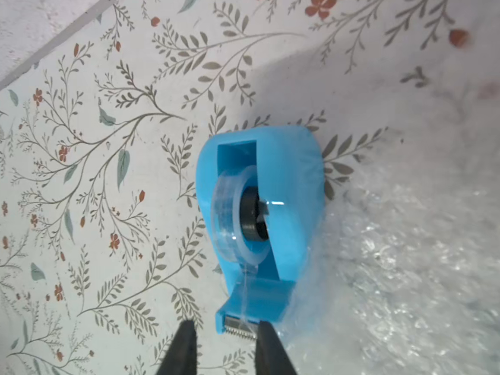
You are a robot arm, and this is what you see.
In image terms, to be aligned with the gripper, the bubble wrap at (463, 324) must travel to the left.
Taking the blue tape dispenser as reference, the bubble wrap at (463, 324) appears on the right side in the photo.
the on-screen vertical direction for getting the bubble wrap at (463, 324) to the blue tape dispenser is up
